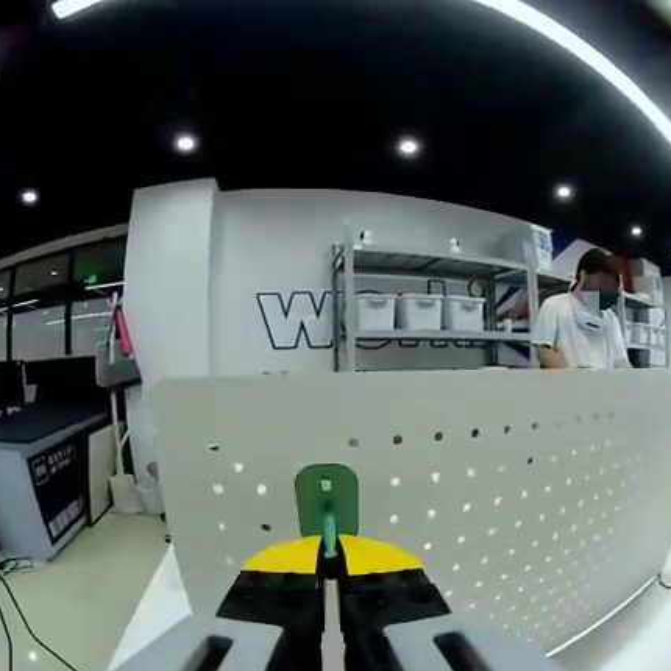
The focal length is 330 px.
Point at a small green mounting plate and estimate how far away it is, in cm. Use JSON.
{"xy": [326, 487], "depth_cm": 11.9}
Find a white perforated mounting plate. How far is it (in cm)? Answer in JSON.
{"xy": [536, 487], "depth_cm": 19.7}
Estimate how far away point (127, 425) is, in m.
2.197
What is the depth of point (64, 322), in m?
2.665
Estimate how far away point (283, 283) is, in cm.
252.4
